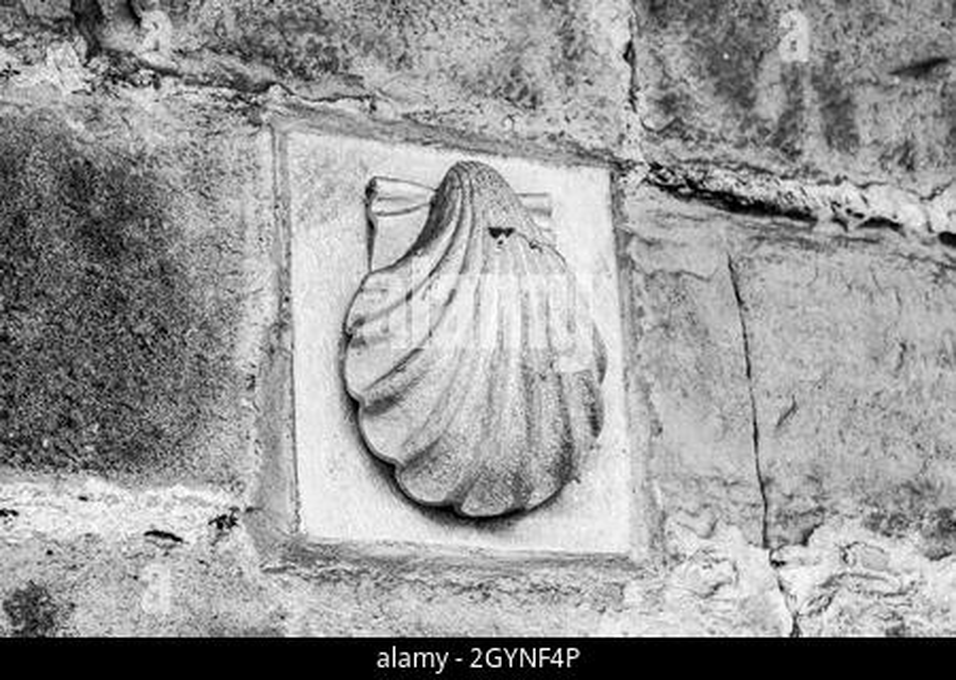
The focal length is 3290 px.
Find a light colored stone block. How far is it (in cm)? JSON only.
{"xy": [321, 343], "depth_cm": 142.4}
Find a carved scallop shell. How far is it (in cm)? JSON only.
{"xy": [476, 358], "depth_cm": 141.3}
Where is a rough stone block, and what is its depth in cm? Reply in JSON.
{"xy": [689, 364], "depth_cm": 151.7}
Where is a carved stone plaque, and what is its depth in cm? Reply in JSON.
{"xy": [466, 366], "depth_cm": 141.2}
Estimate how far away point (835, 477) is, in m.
1.53
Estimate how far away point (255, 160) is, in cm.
144.1
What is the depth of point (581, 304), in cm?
146.5
